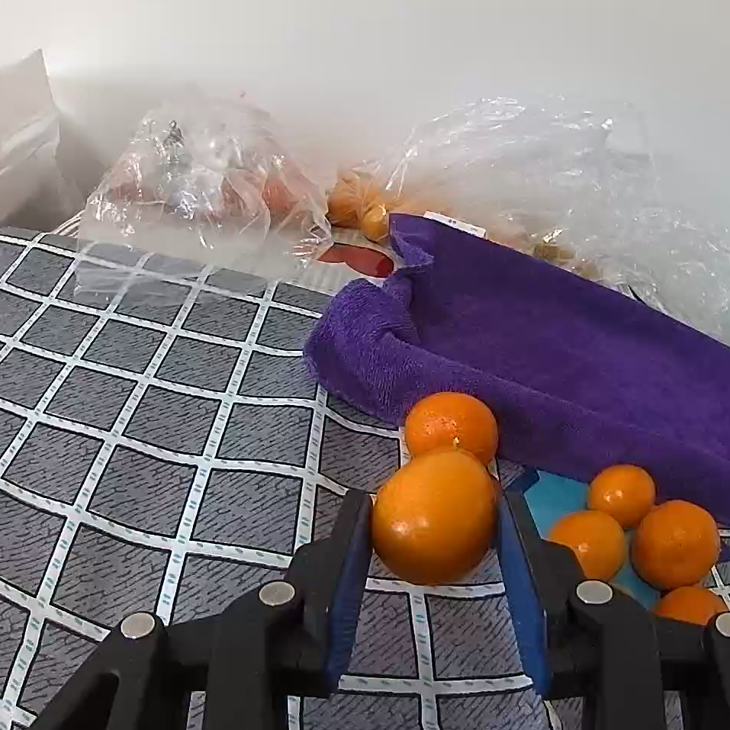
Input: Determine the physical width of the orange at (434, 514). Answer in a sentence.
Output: It measures about 3.0 cm.
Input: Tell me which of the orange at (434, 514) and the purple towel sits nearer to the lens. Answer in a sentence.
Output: Pretty sure it's the orange.
